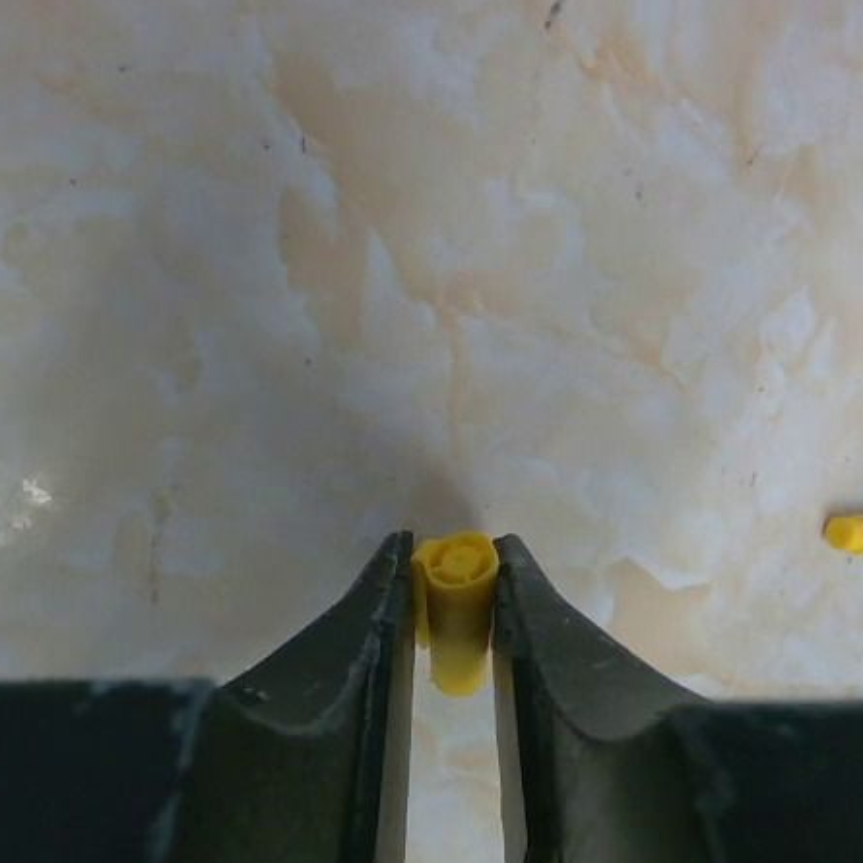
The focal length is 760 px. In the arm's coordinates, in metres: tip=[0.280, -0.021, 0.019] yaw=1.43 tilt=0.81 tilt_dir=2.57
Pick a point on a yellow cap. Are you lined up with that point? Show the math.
Yellow cap: pixel (456, 575)
Spot straight below the gripper: (442, 545)
Offset right in the picture ≈ -0.009 m
Offset up in the picture ≈ 0.003 m
Picture right, in the arm's axes = (cos(yaw), sin(yaw)) = (cos(1.43), sin(1.43)) = (0.140, 0.990)
Picture up, in the arm's axes = (-sin(yaw), cos(yaw)) = (-0.990, 0.140)
Move = offset right × picture right + offset up × picture up = -0.009 × (0.140, 0.990) + 0.003 × (-0.990, 0.140) = (-0.004, -0.008) m
Target = tip + move = (0.280, -0.021) + (-0.004, -0.008) = (0.276, -0.029) m
Length of the move = √((-0.004)² + (-0.008)²) = 0.009 m
Lined up (within 0.02 m)? 0.009 < 0.02, so yes
